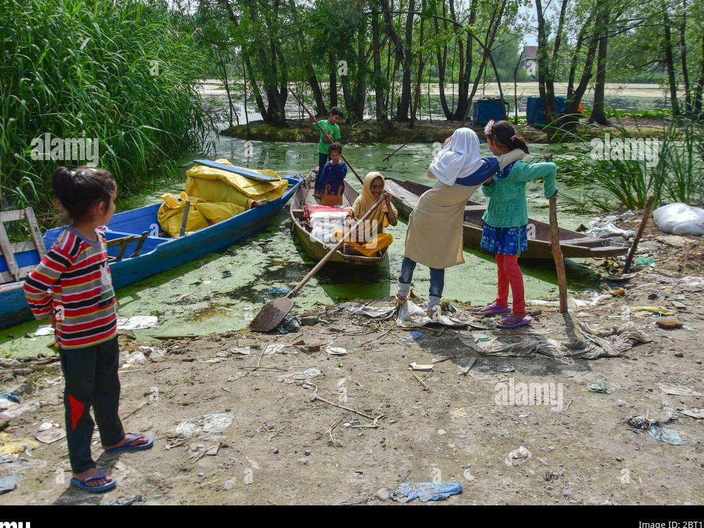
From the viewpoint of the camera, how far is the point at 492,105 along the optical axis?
17.0 metres

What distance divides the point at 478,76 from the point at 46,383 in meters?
15.5

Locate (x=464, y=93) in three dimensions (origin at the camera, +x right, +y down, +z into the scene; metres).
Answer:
(3.41, -5.19, 17.98)

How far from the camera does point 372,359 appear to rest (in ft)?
13.4

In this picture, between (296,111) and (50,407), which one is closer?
(50,407)

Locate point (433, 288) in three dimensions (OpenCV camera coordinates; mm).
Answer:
(648, 194, 4706)

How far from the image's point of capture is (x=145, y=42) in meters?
9.54

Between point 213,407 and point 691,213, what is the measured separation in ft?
19.2

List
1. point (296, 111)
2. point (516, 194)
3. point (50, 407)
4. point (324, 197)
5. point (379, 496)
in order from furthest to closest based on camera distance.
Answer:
point (296, 111) → point (324, 197) → point (516, 194) → point (50, 407) → point (379, 496)

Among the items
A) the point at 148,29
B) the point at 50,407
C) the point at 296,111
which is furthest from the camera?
the point at 296,111

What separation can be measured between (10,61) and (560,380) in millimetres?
6791

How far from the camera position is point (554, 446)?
10.1 ft

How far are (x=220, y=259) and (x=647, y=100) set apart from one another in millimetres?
29147

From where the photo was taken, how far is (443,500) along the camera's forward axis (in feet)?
8.73

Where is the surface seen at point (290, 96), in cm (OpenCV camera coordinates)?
(-243, -661, 2320)

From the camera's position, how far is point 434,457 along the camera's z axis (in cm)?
298

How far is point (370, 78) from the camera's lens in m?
16.6

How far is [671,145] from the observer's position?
747cm

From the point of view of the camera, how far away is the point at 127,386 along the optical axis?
3683 mm

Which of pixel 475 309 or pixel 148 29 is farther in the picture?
pixel 148 29

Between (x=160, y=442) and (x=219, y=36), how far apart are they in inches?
579

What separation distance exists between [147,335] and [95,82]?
4.58 m

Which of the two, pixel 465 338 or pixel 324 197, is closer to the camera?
pixel 465 338
